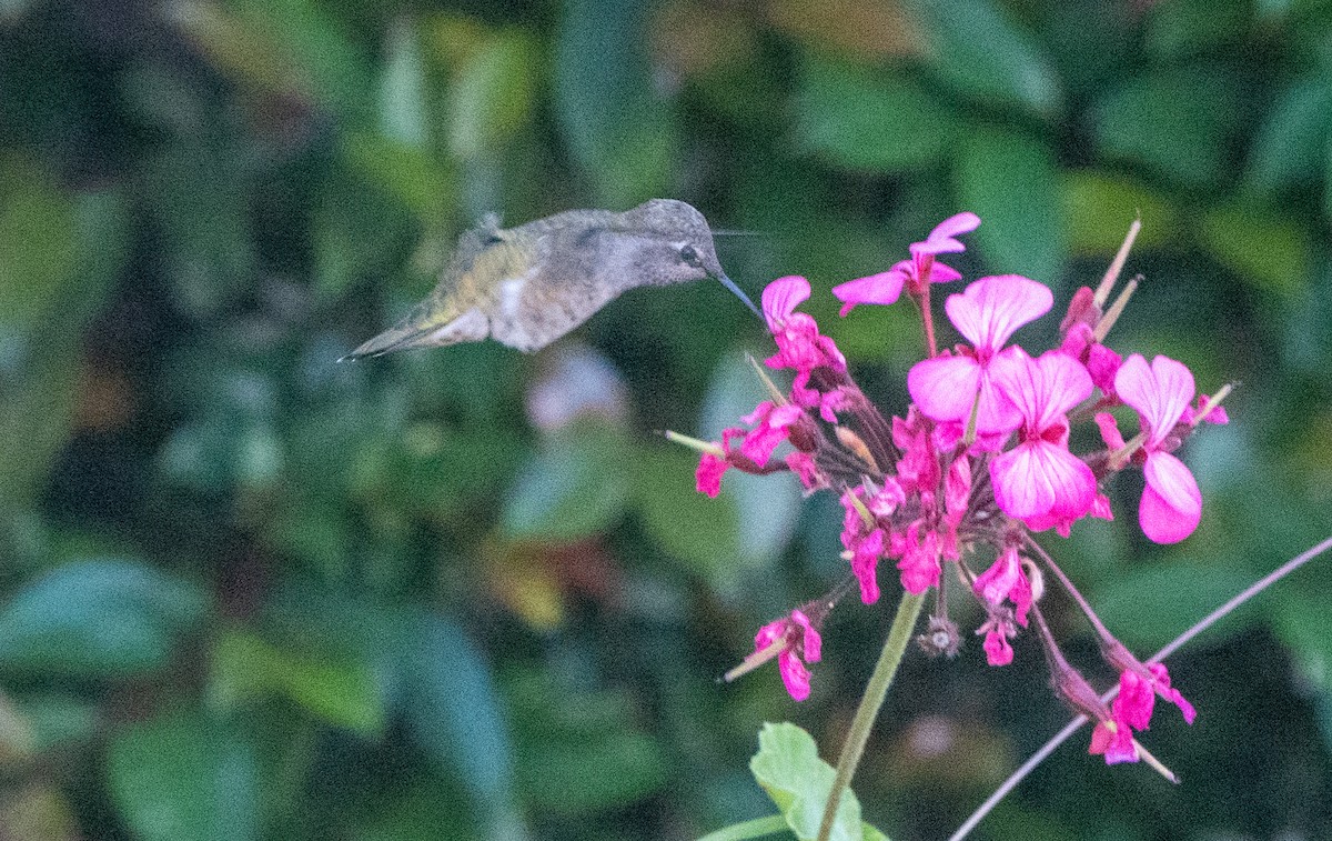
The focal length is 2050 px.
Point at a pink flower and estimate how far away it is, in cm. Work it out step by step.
Position in the image: (1160, 466)
Endpoints: (1152, 360), (1174, 541)
Size in the image = √((1174 - 1152)² + (541 - 360)²) = 182 px
Real size ≈ 3.1 cm
Distance from the camera = focal length × real size / size in the image = 2050 × 3.1 / 182 = 34.9 cm
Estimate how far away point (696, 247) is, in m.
0.352
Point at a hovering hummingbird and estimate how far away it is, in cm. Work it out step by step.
Position in the image: (554, 274)
Endpoints: (342, 359), (710, 231)
Size in the image = √((710 - 342)² + (359 - 231)²) = 390 px
Real size ≈ 7.2 cm
Distance from the camera = focal length × real size / size in the image = 2050 × 7.2 / 390 = 37.8 cm
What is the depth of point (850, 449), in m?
0.396
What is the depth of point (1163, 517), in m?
0.338
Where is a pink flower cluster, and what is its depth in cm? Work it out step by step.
Position in the image: (972, 461)
Endpoints: (765, 313), (1192, 709)
Size in the image = √((1192 - 765)² + (709 - 313)²) = 582 px
Real size ≈ 10.2 cm
Distance from the camera = focal length × real size / size in the image = 2050 × 10.2 / 582 = 35.9 cm
